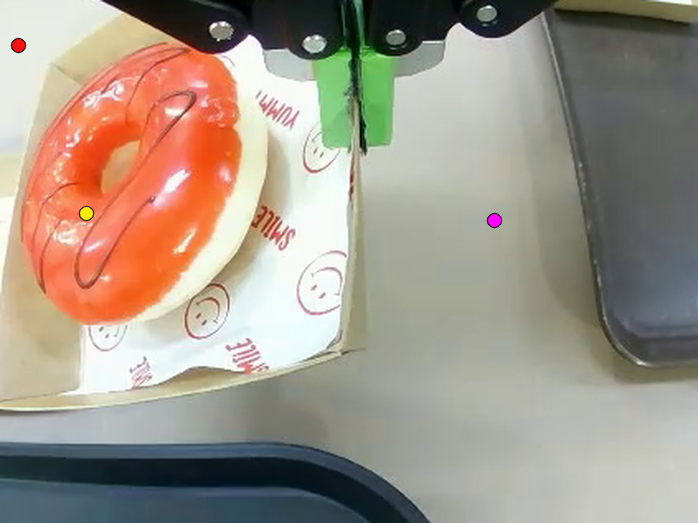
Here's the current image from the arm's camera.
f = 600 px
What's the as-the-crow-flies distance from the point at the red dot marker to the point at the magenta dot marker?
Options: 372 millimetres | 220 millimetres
372 millimetres
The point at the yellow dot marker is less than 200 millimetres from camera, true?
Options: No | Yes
Yes
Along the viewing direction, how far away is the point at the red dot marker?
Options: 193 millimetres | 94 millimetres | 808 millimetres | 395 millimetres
395 millimetres
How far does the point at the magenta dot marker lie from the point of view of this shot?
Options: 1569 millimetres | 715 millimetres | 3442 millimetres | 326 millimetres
326 millimetres
